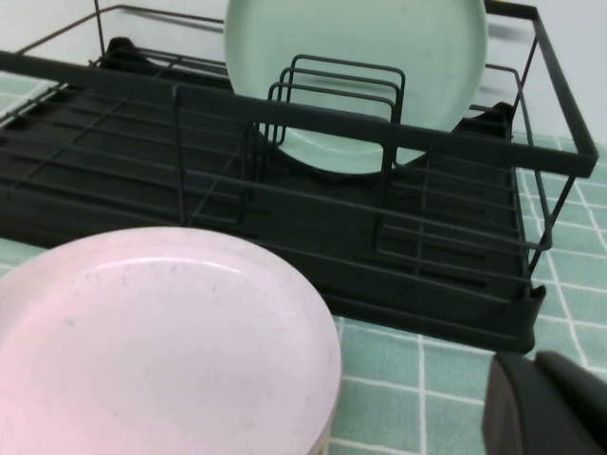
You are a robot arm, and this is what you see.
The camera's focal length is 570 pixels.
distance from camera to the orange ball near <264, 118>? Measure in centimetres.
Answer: I can't find the orange ball in this picture.
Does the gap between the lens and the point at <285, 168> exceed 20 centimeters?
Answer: yes
